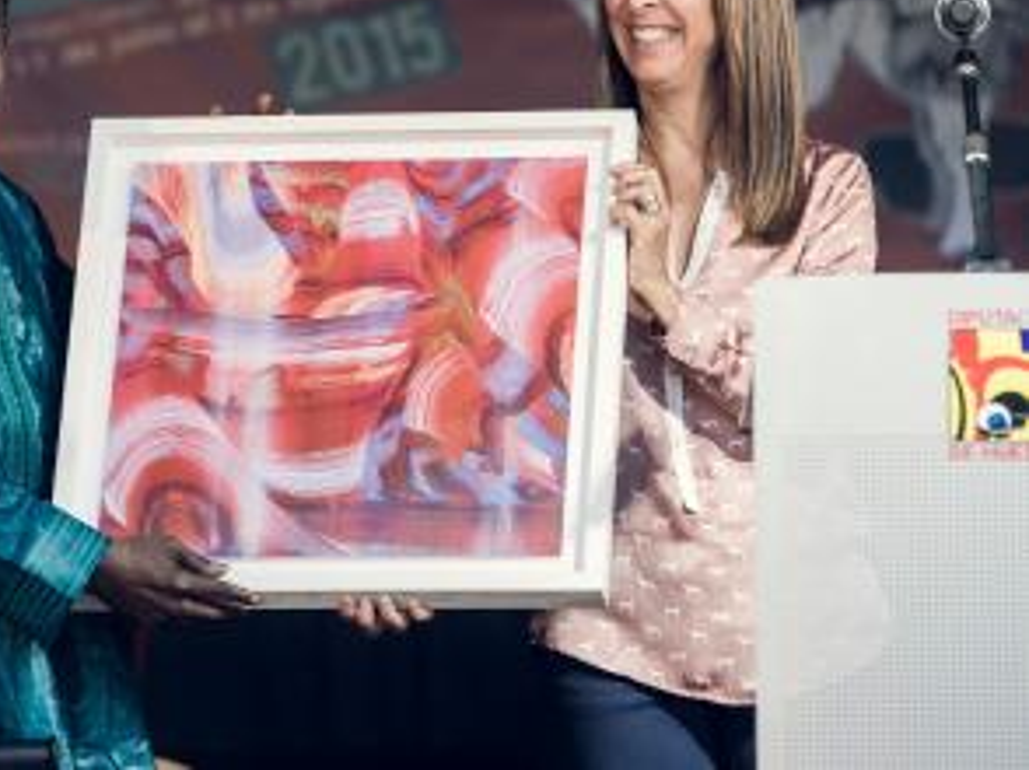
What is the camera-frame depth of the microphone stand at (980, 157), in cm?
493.1
